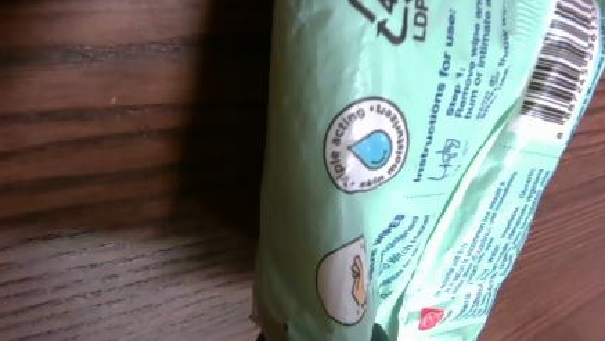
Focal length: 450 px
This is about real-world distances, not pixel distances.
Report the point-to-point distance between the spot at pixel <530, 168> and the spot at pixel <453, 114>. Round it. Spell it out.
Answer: Three centimetres.
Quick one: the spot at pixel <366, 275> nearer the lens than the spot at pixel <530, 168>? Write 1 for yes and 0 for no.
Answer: 1
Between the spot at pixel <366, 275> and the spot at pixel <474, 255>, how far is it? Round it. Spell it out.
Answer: Three centimetres.
